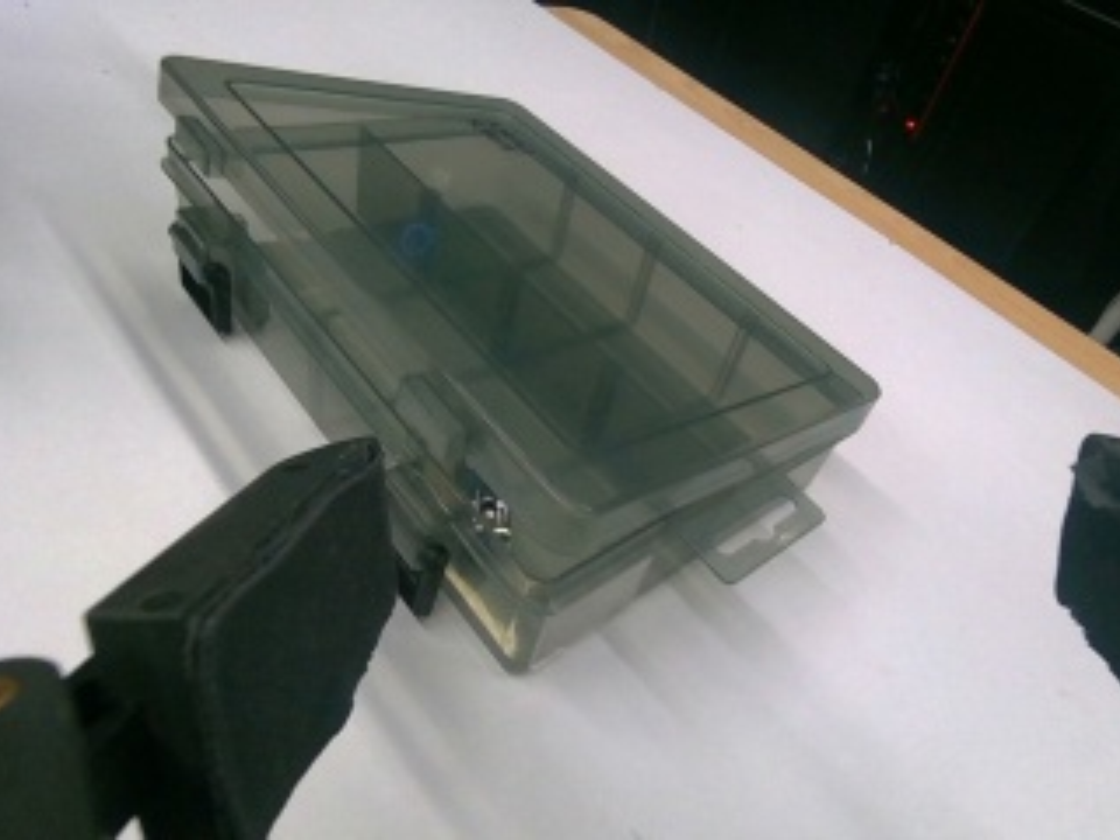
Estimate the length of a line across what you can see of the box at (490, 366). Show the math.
Actual size: about 19.7 cm
Opposite edges: (176, 121), (750, 569)
Size in pixels = sqrt((750 - 176)^2 + (569 - 121)^2) = 728 px
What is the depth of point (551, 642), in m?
0.18
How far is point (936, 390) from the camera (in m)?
0.34
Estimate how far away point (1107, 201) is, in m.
1.56
